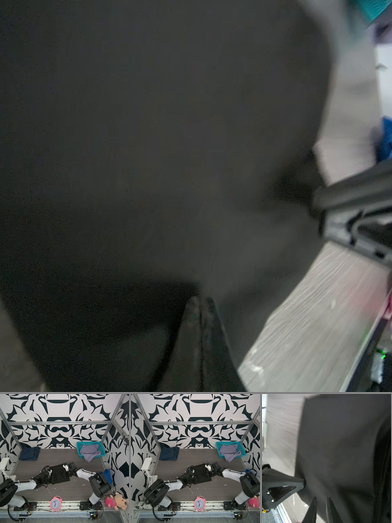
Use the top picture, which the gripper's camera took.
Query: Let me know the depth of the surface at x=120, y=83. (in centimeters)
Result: 7.8 centimeters.
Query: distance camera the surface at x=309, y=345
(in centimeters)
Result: 23.0 centimeters.
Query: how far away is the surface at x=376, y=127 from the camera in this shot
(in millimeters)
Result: 453 millimeters.
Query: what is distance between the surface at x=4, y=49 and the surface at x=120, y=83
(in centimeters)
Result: 3.2 centimeters.
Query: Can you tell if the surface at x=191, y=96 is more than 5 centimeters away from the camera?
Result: Yep.
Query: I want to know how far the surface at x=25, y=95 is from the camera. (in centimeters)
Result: 6.5 centimeters.
